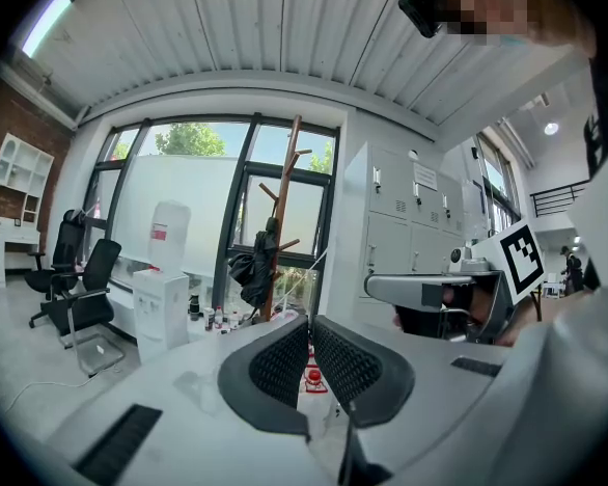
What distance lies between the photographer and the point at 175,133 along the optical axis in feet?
4.442

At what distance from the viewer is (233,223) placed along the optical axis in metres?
1.350

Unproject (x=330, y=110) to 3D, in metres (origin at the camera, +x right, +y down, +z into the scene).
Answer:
(0.263, -1.333, 1.278)

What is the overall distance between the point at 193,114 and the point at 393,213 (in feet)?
7.748

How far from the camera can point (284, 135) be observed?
1524mm

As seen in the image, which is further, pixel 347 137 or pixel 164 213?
pixel 347 137

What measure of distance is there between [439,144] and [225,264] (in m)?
2.814

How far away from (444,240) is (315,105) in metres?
1.618

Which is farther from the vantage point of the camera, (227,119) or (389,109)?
(227,119)

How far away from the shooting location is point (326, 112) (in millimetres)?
1317

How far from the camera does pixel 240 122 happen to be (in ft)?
4.702

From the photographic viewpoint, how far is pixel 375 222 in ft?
2.508

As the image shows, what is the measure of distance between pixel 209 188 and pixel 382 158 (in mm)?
1528

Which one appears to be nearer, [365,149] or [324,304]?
[365,149]

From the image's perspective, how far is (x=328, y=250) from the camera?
4.455 feet

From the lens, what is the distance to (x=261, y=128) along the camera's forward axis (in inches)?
58.97

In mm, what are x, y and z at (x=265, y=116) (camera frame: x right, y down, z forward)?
(-443, -1417, 1447)

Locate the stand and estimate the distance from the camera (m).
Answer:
(282,204), 0.541 m
